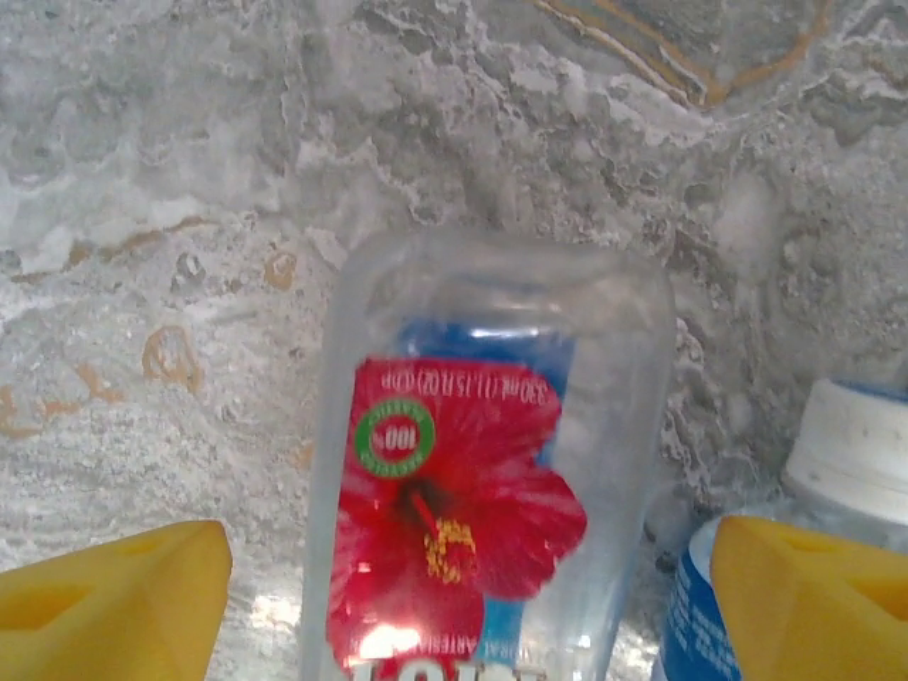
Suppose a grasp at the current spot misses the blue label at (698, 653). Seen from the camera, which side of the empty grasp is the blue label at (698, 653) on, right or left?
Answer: Right
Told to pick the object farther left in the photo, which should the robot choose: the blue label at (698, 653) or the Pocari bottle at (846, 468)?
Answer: The blue label
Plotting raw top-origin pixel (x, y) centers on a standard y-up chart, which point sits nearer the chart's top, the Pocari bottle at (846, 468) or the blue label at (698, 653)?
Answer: The blue label
